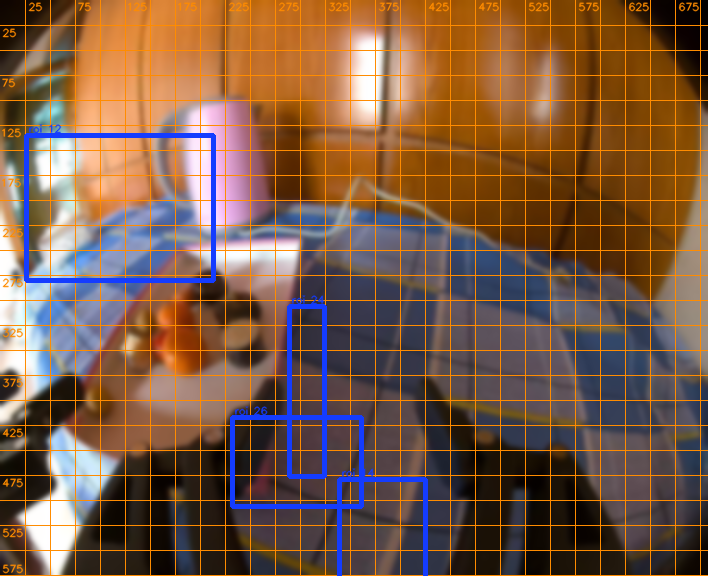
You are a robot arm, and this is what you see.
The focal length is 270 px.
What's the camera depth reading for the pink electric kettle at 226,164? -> Depth: 35.0 cm.
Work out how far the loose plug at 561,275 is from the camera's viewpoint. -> 33.1 cm from the camera.
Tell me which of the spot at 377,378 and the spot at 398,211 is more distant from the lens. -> Looks like the spot at 398,211.
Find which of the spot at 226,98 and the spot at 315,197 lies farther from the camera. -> the spot at 315,197
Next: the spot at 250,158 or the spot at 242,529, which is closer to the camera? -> The spot at 242,529 is closer to the camera.
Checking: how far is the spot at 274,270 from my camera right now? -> Maybe 32.5 cm.
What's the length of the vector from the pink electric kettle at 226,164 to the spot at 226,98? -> ~11.5 cm
